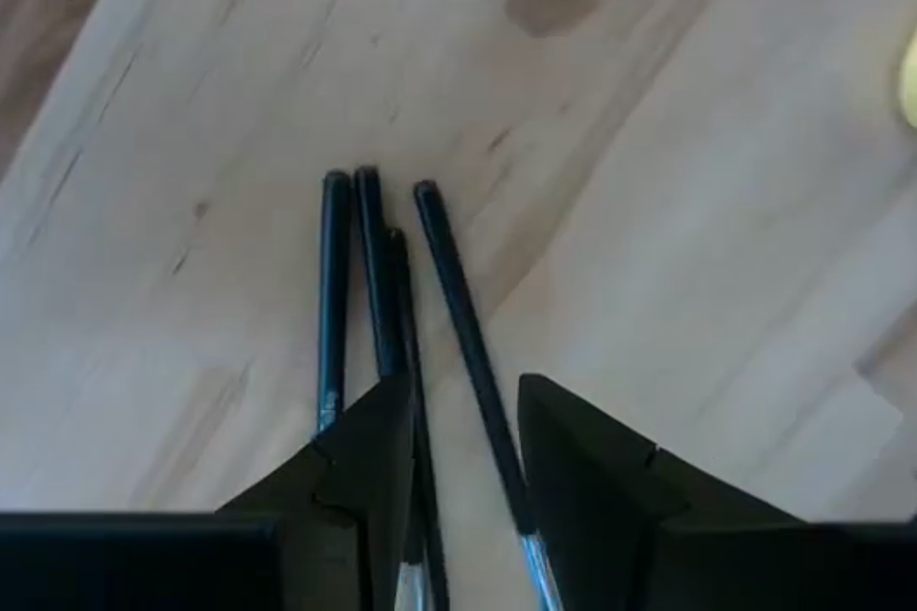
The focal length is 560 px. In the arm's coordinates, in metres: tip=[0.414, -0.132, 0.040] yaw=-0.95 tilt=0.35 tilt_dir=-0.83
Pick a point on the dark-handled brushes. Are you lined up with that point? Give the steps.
Dark-handled brushes: at (376, 284)
Where the gripper would land: (420, 356)
Error right in the picture ≈ -0.012 m
Error up in the picture ≈ 0.020 m
Picture right, in the arm's axes = (cos(yaw), sin(yaw)) = (cos(-0.95), sin(-0.95)) = (0.582, -0.813)
Picture up, in the arm's axes = (-sin(yaw), cos(yaw)) = (0.813, 0.582)
Move = error right × picture right + error up × picture up = -0.012 × (0.582, -0.813) + 0.020 × (0.813, 0.582) = (0.009, 0.021) m
New position = tip + move = (0.414, -0.132) + (0.009, 0.021) = (0.423, -0.111) m
Distance to move = √(0.009² + 0.021²) = 0.023 m
Lined up (within 0.02 m)? 0.023 ≥ 0.02, so no
